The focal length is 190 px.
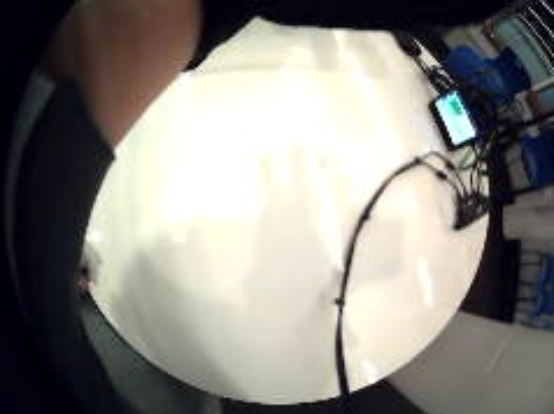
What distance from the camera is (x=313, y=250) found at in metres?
0.237

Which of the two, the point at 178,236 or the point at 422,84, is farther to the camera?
the point at 422,84

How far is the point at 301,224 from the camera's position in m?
0.240

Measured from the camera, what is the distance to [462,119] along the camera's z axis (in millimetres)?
228

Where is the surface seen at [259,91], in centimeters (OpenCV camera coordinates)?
(-3.2, -17.3, 25.4)

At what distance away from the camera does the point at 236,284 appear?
0.224m

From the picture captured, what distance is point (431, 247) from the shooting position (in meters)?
0.256

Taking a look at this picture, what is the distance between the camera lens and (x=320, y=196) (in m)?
0.246

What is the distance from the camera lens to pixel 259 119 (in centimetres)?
24.9

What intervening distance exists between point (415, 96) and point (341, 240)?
0.367 metres

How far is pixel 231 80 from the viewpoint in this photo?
0.828 ft

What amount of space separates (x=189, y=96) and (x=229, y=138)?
0.106m

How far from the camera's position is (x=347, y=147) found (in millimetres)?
259

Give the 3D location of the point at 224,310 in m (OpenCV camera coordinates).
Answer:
(-0.070, 0.132, 0.218)

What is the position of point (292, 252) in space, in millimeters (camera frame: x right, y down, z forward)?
(18, 57, 234)

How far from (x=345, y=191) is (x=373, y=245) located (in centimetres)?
8.9

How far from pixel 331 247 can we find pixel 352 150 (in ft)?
0.479

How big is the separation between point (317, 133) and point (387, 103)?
0.174 m
